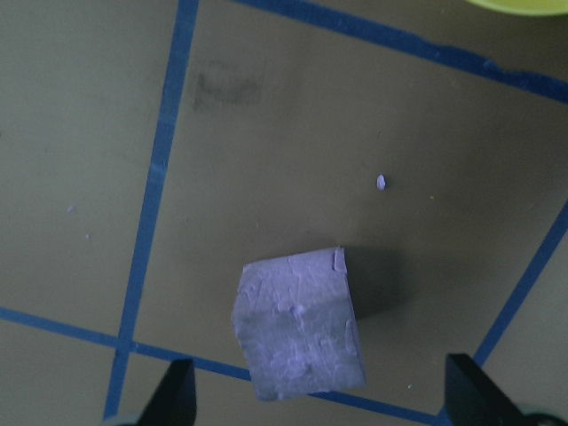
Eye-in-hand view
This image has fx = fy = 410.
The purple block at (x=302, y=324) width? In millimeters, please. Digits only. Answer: 66
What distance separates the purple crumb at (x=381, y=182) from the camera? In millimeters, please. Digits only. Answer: 244
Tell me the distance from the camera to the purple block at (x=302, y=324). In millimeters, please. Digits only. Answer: 221
